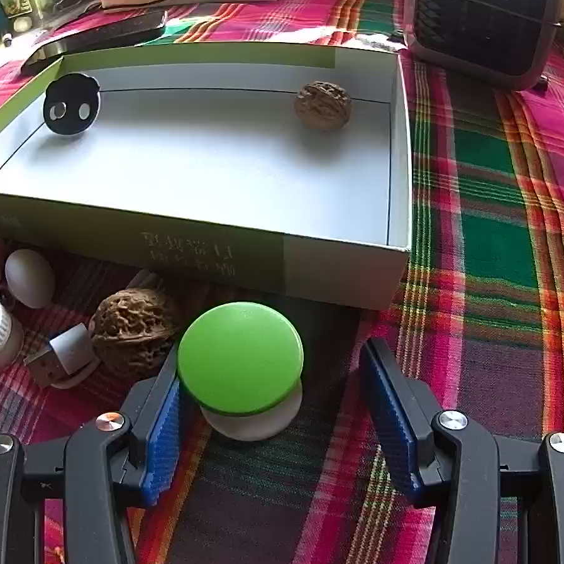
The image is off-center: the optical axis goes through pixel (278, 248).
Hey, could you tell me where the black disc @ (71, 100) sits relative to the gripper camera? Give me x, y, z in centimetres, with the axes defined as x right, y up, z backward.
-13.1, 9.5, -21.0
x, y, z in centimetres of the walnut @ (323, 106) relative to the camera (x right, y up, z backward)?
2.4, 7.3, -18.8
